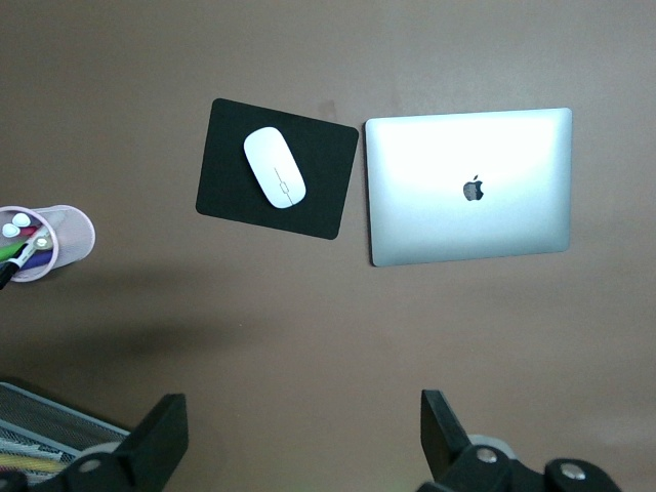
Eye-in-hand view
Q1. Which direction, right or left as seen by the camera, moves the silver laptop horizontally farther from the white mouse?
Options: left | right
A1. right

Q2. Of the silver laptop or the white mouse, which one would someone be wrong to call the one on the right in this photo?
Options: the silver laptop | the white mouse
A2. the white mouse

